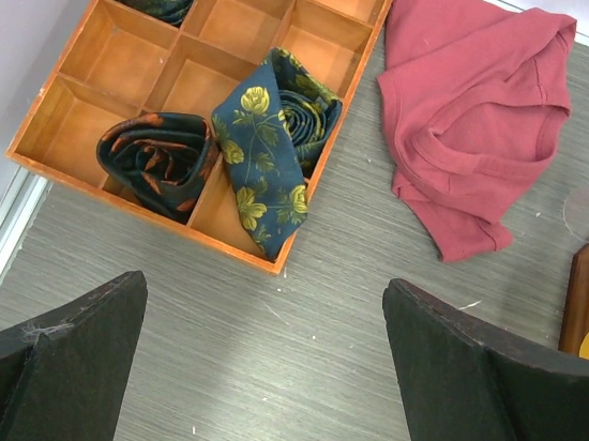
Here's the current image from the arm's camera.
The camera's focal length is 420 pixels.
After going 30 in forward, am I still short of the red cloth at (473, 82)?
Nope.
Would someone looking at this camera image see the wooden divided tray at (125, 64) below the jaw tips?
Nope.
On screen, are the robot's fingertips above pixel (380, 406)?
Yep.
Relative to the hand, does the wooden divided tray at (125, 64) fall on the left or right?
left
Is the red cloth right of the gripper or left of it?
right
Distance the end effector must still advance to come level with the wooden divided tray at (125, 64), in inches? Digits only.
12.7
